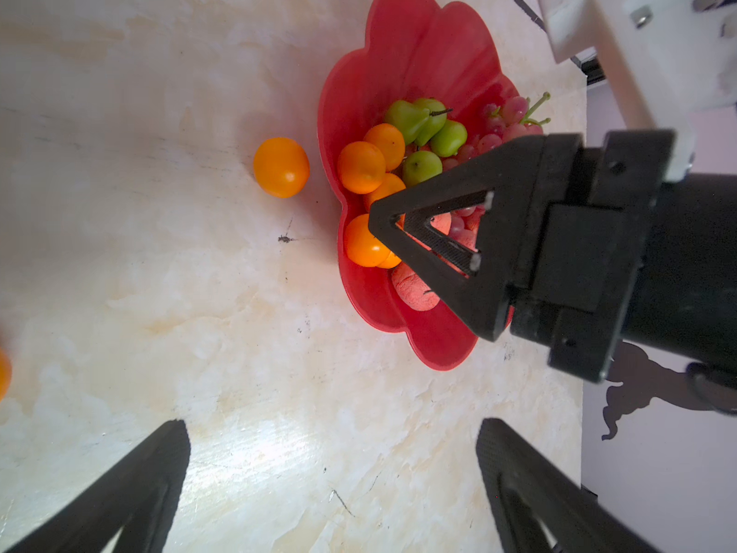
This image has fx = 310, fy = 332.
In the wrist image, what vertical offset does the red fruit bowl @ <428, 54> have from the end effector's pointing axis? 11.6 cm up
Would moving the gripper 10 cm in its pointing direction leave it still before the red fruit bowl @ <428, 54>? yes
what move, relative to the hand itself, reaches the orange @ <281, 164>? 2.5 cm to the left; 5.7 cm up; 11.7 cm forward
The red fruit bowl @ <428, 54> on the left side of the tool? no
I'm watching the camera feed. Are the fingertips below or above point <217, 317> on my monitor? below
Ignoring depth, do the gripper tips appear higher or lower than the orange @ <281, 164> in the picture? lower
